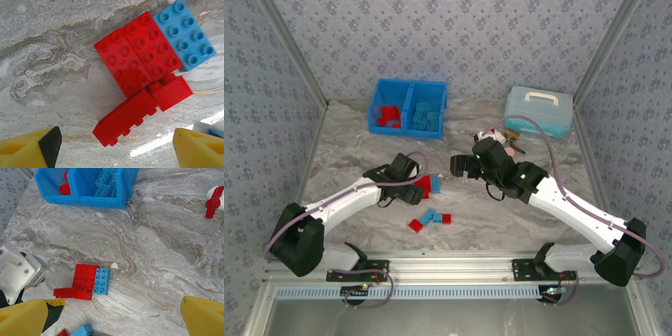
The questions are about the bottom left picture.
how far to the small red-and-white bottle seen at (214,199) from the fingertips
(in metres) Around 0.327 metres
